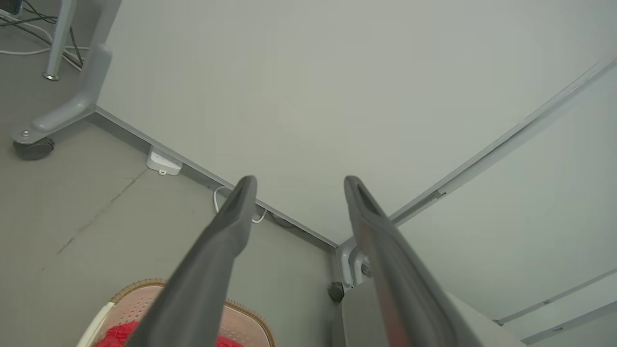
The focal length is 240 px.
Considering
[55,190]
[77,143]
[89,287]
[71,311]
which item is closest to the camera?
[71,311]

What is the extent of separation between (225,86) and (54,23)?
753 millimetres

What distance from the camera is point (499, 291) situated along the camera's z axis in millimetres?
1206

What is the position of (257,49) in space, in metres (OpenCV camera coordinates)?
(-0.121, -0.274, 0.559)

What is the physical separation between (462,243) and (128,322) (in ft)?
3.71

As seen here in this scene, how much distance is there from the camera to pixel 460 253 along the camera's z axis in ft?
3.30

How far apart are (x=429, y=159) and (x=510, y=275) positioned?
92.1cm

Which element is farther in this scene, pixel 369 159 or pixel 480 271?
pixel 480 271

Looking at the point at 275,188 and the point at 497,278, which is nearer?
the point at 275,188

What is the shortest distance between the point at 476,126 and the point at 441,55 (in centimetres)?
25.0

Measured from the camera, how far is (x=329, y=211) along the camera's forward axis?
85.0 cm

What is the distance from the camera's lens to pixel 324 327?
73.4cm

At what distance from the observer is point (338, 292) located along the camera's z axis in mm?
843

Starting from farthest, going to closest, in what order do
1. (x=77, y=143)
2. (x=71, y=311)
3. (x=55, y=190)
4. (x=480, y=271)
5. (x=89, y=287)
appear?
1. (x=480, y=271)
2. (x=77, y=143)
3. (x=55, y=190)
4. (x=89, y=287)
5. (x=71, y=311)

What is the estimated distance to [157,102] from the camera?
0.62m

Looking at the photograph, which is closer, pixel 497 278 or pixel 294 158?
pixel 294 158

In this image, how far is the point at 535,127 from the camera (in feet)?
2.23

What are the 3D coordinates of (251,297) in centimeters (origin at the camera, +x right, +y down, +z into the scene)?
(-15.8, 36.6, 64.1)

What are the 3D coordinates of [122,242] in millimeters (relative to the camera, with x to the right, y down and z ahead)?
(-423, 176, 519)

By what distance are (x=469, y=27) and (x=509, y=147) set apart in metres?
0.41

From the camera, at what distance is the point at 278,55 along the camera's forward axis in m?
0.57

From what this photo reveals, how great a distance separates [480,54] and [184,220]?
0.90 m

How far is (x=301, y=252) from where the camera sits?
89.9cm
